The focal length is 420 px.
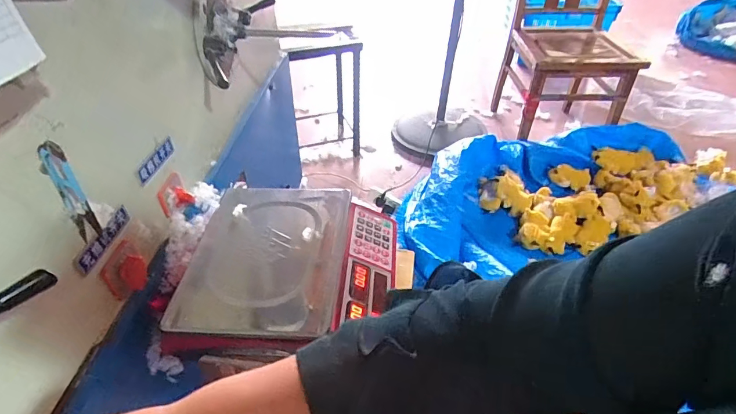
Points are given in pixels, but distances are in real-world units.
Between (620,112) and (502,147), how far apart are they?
748 mm

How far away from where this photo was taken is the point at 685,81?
207.7cm

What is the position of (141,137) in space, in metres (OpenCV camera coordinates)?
(-0.314, -0.097, 0.587)

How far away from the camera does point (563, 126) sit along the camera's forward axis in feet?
6.92

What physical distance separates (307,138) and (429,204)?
2.531 ft

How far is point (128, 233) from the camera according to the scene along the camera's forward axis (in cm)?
56.4

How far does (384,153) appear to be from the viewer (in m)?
1.80

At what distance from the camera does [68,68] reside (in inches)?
17.53

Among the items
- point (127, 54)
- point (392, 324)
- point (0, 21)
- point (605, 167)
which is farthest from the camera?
point (605, 167)

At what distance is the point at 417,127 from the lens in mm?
1861

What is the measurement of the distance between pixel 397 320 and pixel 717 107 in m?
2.34

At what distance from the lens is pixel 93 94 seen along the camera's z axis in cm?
50.0

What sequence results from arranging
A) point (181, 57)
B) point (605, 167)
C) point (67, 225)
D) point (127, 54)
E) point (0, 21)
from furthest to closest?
point (605, 167) > point (181, 57) > point (127, 54) > point (67, 225) > point (0, 21)

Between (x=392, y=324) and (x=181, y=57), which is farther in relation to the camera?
(x=181, y=57)

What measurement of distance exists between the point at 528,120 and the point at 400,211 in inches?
27.31

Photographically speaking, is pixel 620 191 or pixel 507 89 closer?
pixel 620 191

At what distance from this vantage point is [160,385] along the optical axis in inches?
22.76

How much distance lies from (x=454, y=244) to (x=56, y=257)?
3.135 ft

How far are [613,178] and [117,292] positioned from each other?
1.64 m

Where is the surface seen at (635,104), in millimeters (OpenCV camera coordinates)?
(1241, -475, 1964)

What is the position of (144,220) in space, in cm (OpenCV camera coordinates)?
(-31.1, 1.9, 59.2)

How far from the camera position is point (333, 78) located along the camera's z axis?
7.068 ft
